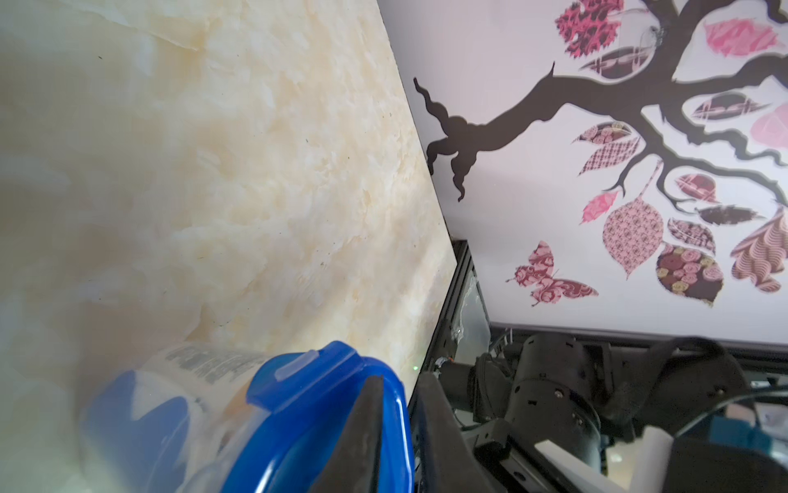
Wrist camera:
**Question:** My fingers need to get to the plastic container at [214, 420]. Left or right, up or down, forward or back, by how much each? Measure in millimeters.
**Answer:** left by 59 mm / down by 2 mm / back by 8 mm

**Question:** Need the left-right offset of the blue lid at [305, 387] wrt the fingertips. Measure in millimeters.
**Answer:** left by 29 mm

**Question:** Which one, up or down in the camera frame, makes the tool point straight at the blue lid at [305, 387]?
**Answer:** up

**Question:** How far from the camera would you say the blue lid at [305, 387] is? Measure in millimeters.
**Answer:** approx. 85 mm

